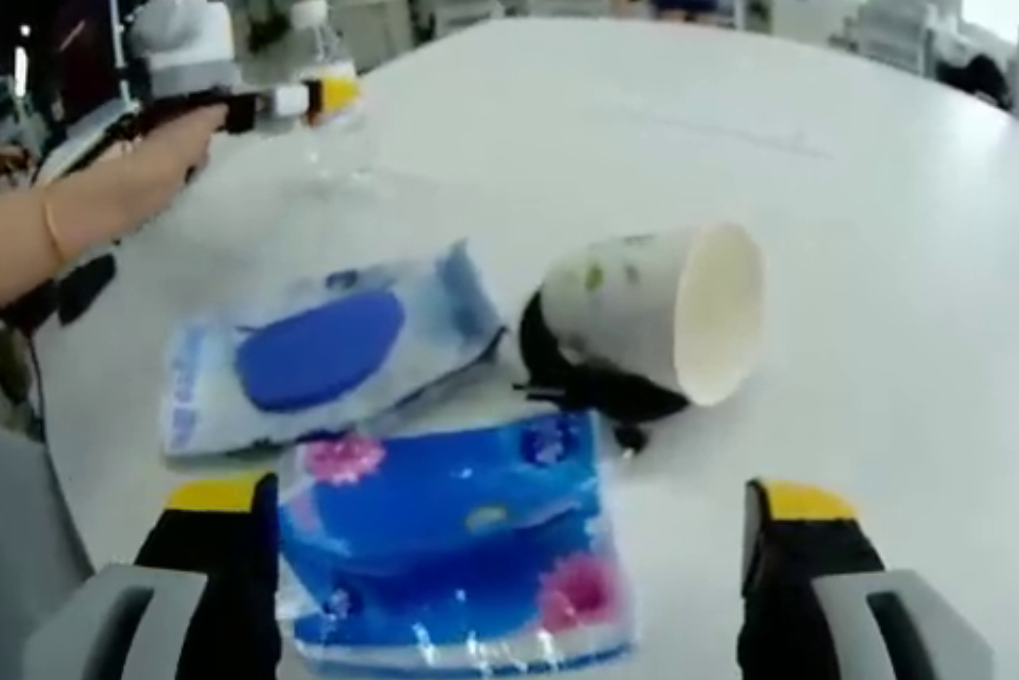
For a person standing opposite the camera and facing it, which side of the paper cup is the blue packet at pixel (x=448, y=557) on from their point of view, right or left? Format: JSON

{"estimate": "right"}

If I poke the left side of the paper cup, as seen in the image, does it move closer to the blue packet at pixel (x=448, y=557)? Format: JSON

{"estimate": "no"}

